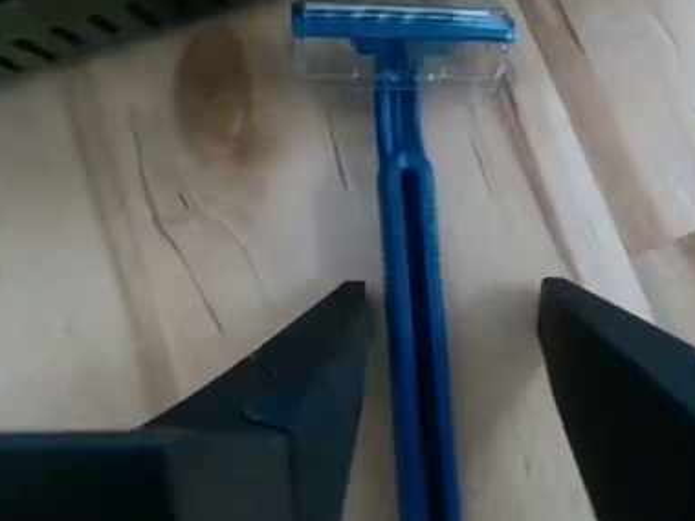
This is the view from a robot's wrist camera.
Relative to my fingers, the blue razor at column 404, row 199 is on my left.
Depth-wise, along the approach, the blue razor at column 404, row 199 lies in front of the fingers by 0.7 centimeters.
For the jaws to point directly at the blue razor at column 404, row 199, the camera frame direction is up.
